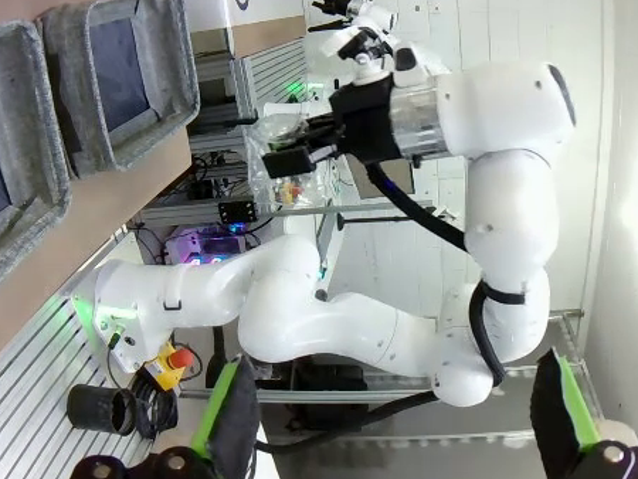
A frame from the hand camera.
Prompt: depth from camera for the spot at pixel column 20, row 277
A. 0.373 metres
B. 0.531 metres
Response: B

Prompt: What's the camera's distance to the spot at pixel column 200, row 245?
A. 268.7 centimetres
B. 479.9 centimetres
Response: A

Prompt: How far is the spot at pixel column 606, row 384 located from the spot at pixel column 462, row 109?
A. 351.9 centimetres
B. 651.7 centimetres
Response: A

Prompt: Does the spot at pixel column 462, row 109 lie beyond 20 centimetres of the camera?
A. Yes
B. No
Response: A

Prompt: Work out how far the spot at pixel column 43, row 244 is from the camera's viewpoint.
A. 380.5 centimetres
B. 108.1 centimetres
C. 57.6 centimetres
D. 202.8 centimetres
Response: C

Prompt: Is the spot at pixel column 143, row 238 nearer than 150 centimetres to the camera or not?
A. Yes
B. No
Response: B

